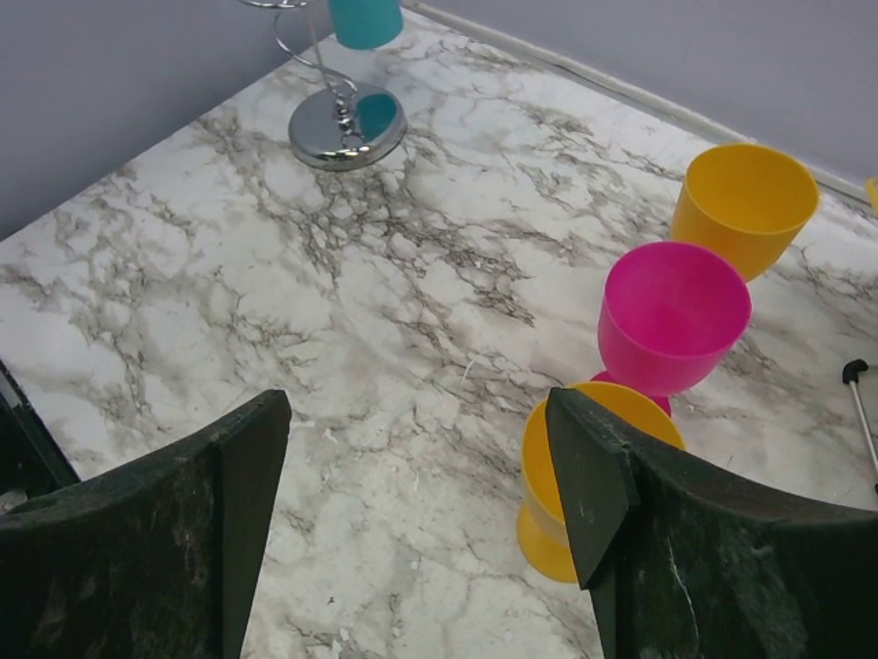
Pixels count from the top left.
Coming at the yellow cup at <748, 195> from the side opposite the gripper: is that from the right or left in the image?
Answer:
Right.
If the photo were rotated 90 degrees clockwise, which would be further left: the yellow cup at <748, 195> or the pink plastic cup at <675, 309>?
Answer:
The pink plastic cup.
